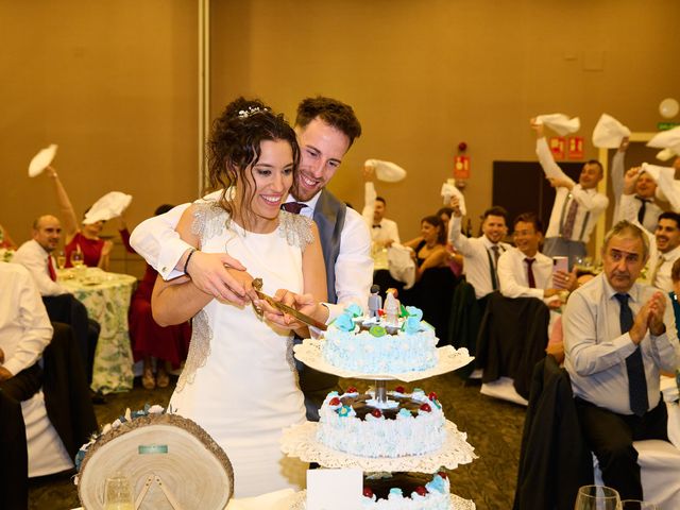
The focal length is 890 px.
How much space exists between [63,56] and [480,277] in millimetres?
5749

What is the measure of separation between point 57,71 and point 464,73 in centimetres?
487

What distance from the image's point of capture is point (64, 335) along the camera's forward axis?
14.3 ft

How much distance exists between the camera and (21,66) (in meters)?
10.0

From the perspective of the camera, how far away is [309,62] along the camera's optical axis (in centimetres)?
1095

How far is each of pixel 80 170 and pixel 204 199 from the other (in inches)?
328

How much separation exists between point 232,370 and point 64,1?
9.00 metres

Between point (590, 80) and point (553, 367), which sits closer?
point (553, 367)

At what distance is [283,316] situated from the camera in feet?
6.16

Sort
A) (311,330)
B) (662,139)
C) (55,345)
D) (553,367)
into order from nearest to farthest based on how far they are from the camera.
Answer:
1. (311,330)
2. (553,367)
3. (55,345)
4. (662,139)

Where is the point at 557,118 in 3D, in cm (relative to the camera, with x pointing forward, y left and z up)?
(853, -208, 131)

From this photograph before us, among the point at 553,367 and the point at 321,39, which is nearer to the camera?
the point at 553,367

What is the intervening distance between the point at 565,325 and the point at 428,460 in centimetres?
223

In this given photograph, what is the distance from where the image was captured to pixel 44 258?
6160 millimetres

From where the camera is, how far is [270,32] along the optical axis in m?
10.8

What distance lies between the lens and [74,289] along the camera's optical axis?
249 inches

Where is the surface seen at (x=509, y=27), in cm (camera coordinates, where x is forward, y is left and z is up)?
(1107, -211, 283)

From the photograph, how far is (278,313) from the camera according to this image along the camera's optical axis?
1.87 m

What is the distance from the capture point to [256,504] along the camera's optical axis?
6.68 feet

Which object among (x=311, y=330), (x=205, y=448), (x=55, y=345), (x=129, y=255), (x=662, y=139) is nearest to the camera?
(x=205, y=448)

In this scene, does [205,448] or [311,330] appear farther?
[311,330]

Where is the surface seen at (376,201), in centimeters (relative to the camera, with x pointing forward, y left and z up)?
(971, -40, 59)

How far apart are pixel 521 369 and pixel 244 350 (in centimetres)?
430
